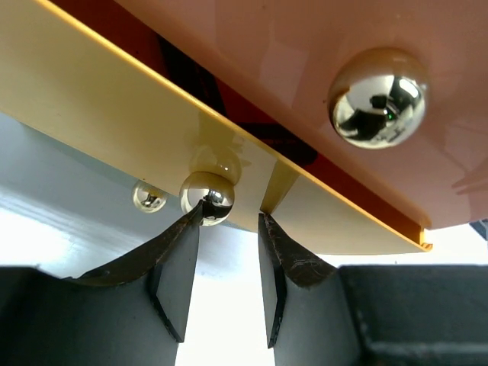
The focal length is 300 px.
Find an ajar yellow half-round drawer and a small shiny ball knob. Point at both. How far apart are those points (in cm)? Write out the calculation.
Ajar yellow half-round drawer: at (72, 85), depth ≈ 10.0 cm
Small shiny ball knob: at (209, 187), depth ≈ 12.6 cm
Offset across the image ≈ 5.6 cm
Depth offset = 12.6 − 10.0 = 2.6 cm
Distance = √(offset across the image² + depth offset²) = √(5.6² + 2.6²) = 6.2 cm
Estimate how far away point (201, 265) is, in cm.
26.6
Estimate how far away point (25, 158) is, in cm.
20.3
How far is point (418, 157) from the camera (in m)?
0.101
